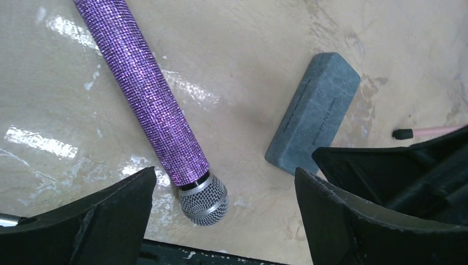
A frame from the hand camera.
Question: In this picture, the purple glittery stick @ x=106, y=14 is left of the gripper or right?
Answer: Easy: left.

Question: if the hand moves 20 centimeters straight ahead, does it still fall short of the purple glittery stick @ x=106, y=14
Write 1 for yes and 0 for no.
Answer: 0

